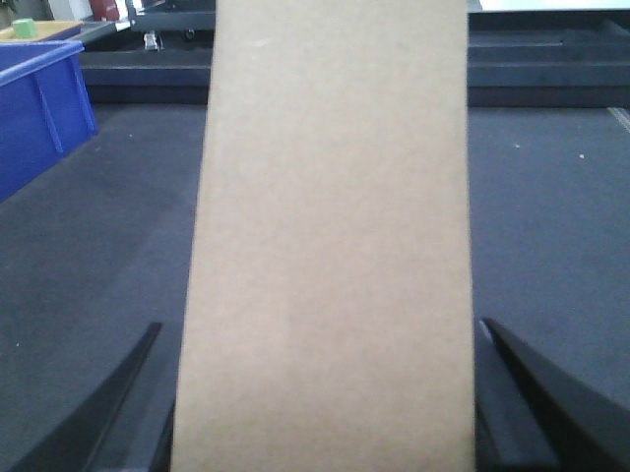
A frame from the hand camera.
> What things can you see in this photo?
A plain tan object, a dark grey surface, a blue bin, a small green block, dark rails at the back and the dark gripper fingers.
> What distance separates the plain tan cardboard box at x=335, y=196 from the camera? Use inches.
3.4 in
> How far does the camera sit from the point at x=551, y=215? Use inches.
25.3 in
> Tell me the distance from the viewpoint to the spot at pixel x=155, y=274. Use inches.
22.9 in
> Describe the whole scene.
A plain tan object fills the middle of the view, with dark gripper fingers on either side of its lower part. Behind it is a flat dark grey surface that ends at dark horizontal rails. Part of a blue bin and a small green block are at the left.
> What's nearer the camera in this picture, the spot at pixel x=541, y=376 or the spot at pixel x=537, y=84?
the spot at pixel x=541, y=376
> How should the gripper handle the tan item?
Hold it by its two sides with gentle, even pressure so it doesn't get crushed or slip.
